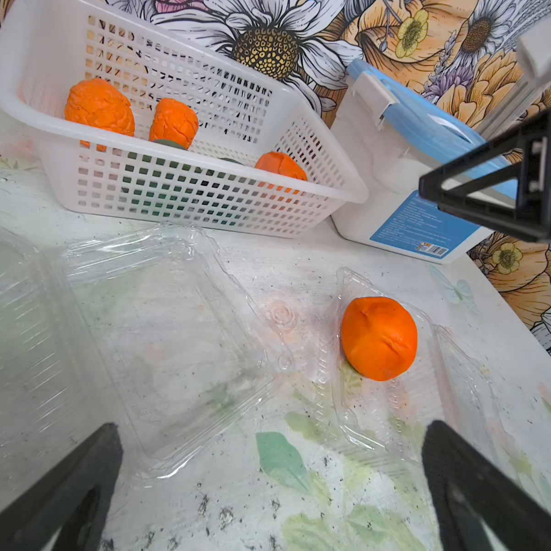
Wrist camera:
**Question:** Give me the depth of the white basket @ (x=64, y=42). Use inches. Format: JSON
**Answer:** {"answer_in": 13}

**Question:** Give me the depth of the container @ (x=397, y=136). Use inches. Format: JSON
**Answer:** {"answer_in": 15}

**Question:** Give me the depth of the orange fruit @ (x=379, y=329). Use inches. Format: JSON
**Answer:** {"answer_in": 12}

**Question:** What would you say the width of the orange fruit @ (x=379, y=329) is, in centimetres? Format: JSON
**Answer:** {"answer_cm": 7}

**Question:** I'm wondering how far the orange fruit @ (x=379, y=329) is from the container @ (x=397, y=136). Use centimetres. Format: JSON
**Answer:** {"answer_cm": 23}

